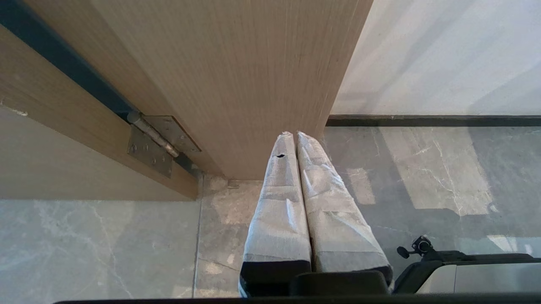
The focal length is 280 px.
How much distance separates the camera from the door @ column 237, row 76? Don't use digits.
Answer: Two hundred sixty-seven millimetres.
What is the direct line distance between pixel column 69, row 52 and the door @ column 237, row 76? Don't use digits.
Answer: One hundred fifty millimetres.
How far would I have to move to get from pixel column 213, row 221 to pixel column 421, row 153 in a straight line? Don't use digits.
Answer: Five hundred fifty-five millimetres.
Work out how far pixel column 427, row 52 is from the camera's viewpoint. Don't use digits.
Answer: Four hundred sixty-seven millimetres.
